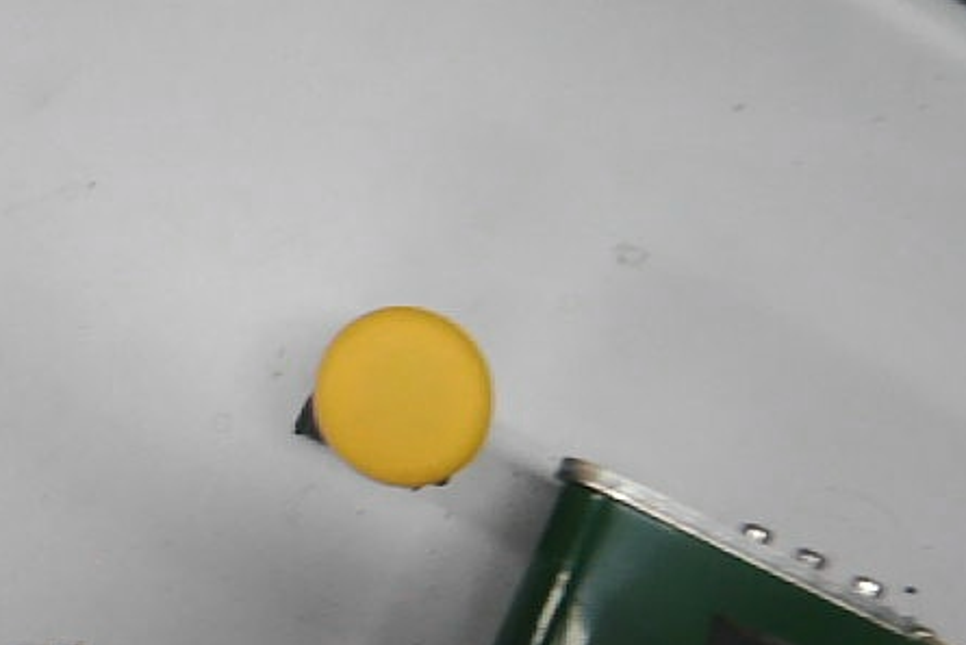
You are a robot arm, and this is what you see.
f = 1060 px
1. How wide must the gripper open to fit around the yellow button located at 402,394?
3.7 centimetres.
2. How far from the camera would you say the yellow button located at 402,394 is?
22.5 centimetres.
